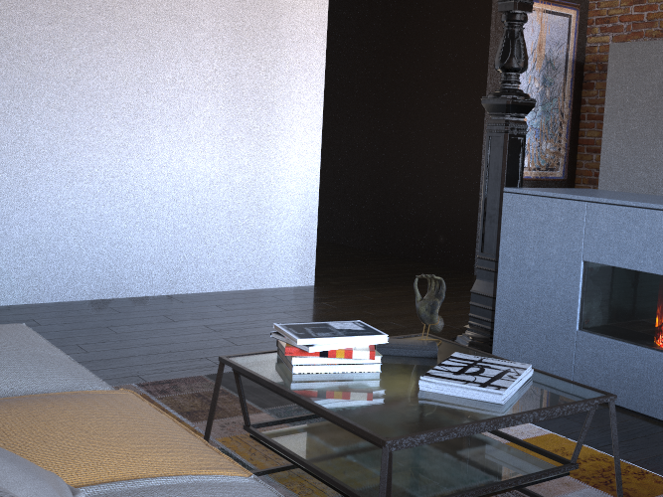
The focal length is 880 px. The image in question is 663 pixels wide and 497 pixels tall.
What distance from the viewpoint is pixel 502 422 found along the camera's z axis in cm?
204

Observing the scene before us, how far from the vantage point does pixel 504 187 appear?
169 inches

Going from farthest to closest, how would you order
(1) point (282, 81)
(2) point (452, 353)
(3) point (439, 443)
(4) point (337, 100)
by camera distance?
(4) point (337, 100) → (1) point (282, 81) → (2) point (452, 353) → (3) point (439, 443)

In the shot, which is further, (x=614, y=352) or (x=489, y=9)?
(x=489, y=9)

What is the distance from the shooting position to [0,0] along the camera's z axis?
471 centimetres

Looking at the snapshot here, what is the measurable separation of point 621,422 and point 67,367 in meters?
2.09

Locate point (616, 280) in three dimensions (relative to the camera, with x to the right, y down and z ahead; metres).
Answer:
(1.16, 0.13, 3.56)

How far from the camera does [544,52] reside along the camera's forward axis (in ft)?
22.9

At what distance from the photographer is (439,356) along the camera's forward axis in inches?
103

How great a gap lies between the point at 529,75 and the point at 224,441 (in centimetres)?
485

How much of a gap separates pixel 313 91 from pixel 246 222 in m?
0.99

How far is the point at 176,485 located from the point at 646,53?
537 cm

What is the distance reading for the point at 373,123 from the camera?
797 cm

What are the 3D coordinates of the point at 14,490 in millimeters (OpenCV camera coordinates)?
(-396, 302, 1122)

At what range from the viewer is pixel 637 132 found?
20.1ft

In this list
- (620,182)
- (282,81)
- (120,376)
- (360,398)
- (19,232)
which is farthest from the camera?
(620,182)

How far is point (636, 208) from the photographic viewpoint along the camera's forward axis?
3.45 meters

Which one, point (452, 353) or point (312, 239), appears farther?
point (312, 239)

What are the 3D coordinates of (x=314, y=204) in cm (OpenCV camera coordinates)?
(-11, -30, 601)

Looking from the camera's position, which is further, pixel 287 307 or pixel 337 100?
pixel 337 100

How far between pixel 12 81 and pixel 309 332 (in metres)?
3.14

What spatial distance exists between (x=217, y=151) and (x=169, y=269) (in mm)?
796

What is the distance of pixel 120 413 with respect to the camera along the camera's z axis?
201 cm
